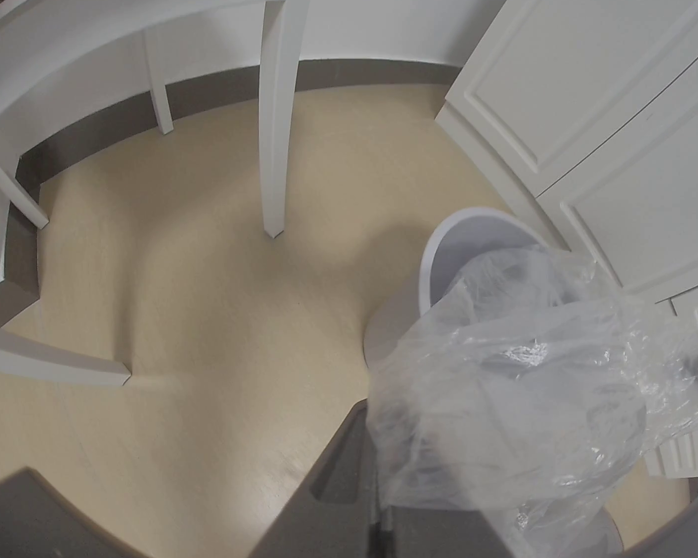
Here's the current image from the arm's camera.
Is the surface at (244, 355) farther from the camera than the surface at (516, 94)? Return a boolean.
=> False
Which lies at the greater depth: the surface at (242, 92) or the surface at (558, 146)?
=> The surface at (242, 92) lies farther out.
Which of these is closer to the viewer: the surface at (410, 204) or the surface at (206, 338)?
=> The surface at (206, 338) is nearer.
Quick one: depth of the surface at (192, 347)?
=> Maybe 13.6 inches.
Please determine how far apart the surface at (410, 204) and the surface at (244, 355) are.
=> 17.4 inches or so.
